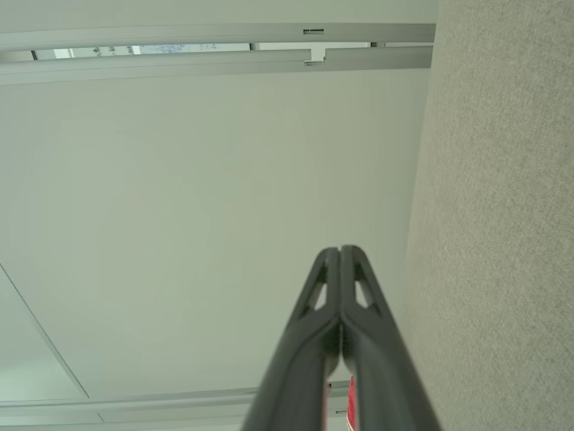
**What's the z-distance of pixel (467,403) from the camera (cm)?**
Pixel (467,403) sits about 32.9 centimeters away.

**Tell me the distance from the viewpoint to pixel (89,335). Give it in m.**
It's roughly 1.072 meters from the lens.

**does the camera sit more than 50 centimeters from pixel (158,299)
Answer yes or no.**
yes

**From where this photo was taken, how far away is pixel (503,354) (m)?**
About 0.258 meters from the camera.

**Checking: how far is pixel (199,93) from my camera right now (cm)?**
74.0 centimeters, roughly.

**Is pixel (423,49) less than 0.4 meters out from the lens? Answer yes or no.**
no

